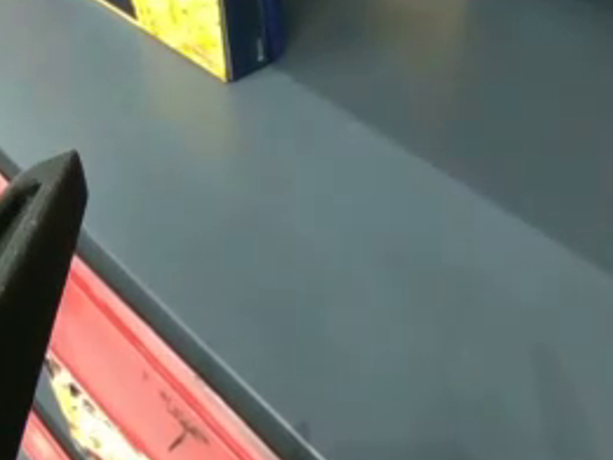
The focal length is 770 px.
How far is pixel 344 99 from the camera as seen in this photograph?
0.35 metres

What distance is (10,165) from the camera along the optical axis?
33.1 centimetres

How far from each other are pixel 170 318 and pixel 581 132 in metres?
0.19

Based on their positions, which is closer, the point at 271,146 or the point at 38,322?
the point at 38,322

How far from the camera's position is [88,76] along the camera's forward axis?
0.37m

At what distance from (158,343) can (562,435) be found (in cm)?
13.6

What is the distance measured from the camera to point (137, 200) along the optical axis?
0.31 m

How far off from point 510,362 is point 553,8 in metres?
0.23

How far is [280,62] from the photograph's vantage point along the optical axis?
14.77 inches

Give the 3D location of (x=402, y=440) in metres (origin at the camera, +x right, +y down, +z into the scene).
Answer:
(0.030, 0.064, 0.238)

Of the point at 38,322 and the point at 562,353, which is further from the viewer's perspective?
the point at 562,353

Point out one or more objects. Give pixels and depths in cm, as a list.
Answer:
- grey shelf board (524, 322): 26.5 cm

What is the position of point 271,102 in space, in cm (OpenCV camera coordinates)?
(-1.6, -5.9, 35.5)

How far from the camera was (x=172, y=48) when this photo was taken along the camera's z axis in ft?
1.26

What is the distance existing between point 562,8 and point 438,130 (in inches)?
5.06

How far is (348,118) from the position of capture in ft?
1.13

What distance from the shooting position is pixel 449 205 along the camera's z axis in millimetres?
305
